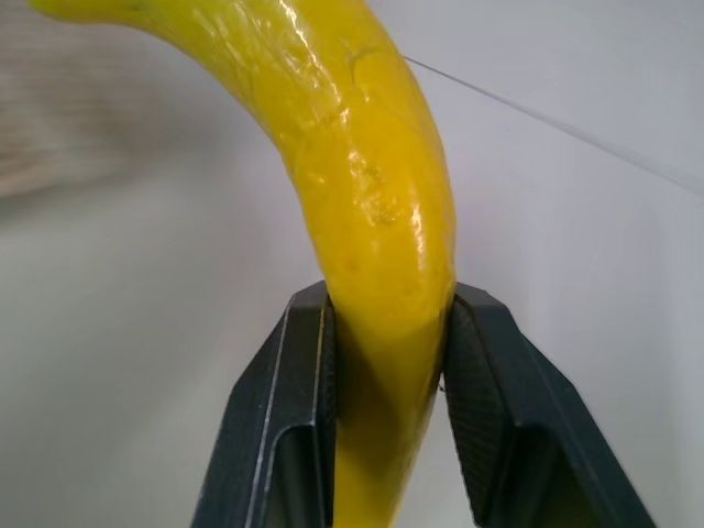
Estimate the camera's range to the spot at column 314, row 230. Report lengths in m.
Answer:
Approx. 0.078 m
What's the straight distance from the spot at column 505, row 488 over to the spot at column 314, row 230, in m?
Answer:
Approx. 0.051 m
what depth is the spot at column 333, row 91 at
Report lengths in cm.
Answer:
Approx. 7.1 cm
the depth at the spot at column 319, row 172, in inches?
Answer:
Approx. 2.9 in
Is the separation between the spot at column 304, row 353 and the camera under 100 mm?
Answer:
Yep
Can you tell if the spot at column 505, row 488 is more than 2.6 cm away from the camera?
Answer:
Yep
